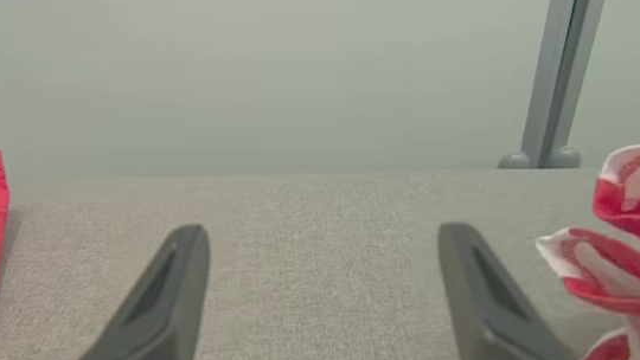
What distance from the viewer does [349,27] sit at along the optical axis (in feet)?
2.226

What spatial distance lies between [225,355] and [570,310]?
0.170 metres

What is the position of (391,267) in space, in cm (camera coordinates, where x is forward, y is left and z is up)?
(32.1, -4.1, -4.8)

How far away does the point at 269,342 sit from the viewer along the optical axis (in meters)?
0.269

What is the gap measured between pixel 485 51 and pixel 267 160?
11.89 inches

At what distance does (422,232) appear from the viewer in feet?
1.162

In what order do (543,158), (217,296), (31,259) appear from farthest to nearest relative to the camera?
(543,158) > (31,259) > (217,296)

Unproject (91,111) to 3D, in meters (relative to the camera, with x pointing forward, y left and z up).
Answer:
(0.713, 0.274, 0.083)

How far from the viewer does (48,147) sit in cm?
73.1

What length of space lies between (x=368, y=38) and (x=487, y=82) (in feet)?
0.528

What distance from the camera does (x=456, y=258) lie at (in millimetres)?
94

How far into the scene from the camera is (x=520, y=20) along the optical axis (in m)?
0.683

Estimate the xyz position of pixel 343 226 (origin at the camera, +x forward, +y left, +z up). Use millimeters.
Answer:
(363, -16, -29)

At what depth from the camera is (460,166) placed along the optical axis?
76.5 cm

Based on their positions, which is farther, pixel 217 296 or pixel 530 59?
pixel 530 59

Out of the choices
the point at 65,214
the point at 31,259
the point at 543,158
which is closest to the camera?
the point at 31,259

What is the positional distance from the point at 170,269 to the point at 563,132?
2.507ft

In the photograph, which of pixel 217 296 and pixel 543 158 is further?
pixel 543 158

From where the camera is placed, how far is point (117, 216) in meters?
0.382

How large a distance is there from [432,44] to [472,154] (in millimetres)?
161

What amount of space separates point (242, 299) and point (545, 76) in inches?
22.25

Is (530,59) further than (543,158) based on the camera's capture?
No

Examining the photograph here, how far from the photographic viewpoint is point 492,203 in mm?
391
